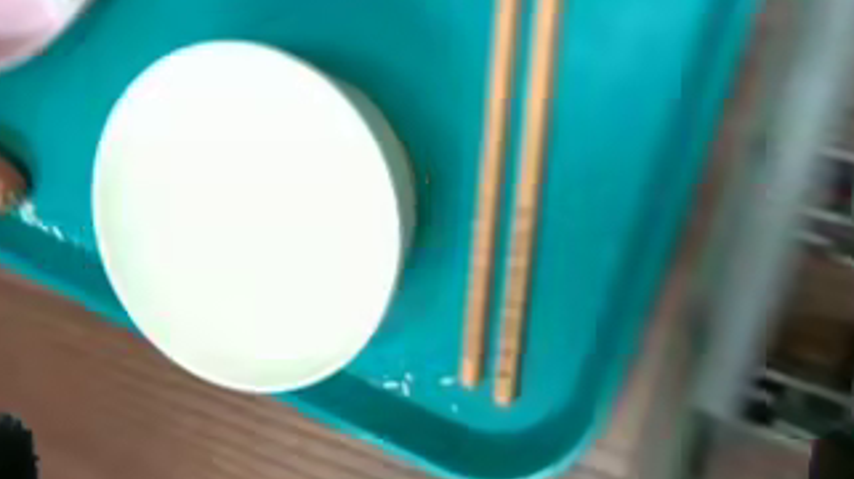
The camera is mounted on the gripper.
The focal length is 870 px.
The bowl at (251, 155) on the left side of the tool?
yes
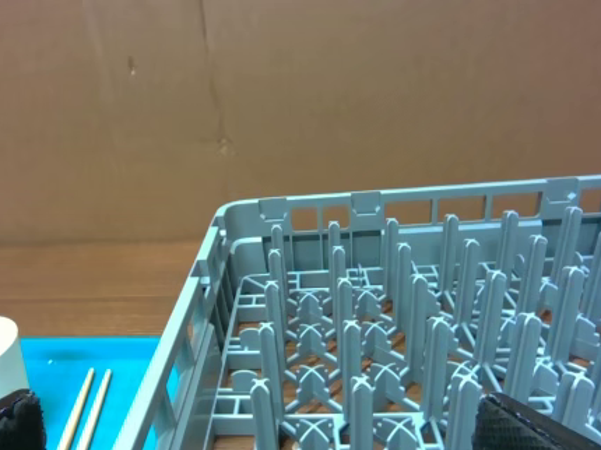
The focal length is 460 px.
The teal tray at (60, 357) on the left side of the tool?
yes
